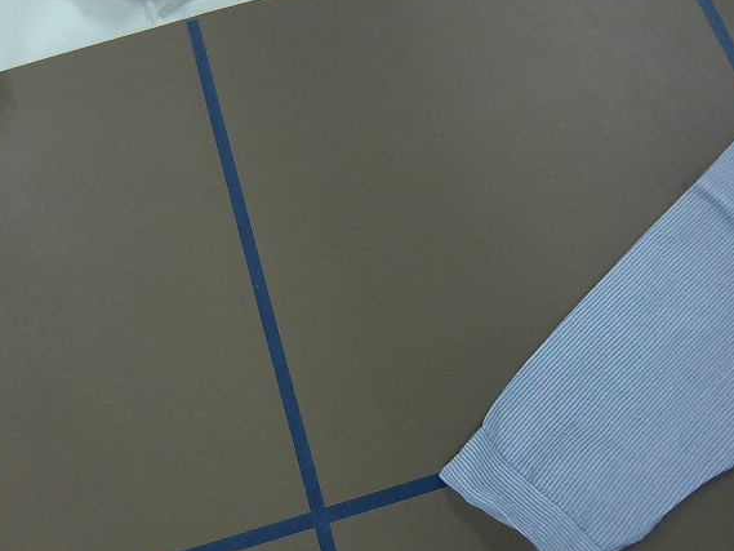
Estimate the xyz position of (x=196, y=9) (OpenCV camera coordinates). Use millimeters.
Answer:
(-173, -271, 611)

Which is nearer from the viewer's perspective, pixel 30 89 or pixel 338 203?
pixel 338 203

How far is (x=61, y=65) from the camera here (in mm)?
486

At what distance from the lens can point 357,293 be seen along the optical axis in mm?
432

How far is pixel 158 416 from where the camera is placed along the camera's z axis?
41.5 centimetres

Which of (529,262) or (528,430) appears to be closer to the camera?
(528,430)

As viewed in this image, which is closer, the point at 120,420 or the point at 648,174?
the point at 120,420

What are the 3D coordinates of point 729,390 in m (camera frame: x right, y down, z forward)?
(0.246, 0.078, 0.407)

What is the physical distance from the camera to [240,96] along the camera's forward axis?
474 mm

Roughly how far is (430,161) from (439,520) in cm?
25.5

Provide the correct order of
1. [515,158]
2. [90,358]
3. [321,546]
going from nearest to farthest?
[321,546]
[90,358]
[515,158]

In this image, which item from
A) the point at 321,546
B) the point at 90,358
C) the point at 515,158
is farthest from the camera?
the point at 515,158

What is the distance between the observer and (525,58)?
0.474 metres

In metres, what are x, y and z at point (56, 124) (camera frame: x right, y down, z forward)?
(-0.246, -0.120, 0.473)

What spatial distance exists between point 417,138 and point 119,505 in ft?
1.102

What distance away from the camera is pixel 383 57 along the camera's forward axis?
0.478 meters

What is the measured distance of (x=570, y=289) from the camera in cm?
42.9

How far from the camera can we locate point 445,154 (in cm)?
45.6

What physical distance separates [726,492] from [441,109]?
1.089ft

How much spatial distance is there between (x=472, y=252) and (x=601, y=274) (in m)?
0.093

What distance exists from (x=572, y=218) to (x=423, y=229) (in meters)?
0.109

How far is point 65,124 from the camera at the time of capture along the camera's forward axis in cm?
47.3

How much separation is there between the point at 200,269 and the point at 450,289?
0.183 meters
